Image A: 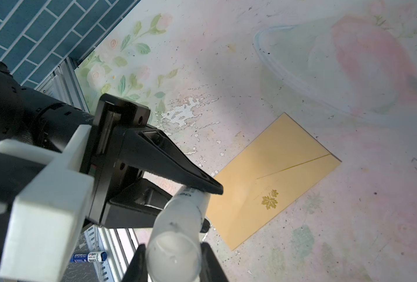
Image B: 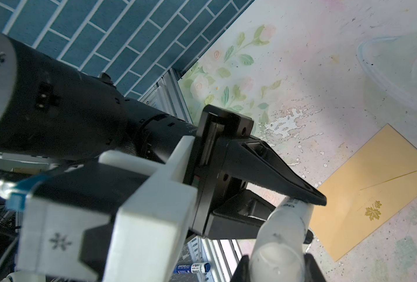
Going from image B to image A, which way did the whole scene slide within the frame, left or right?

Left

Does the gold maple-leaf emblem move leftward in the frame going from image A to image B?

No

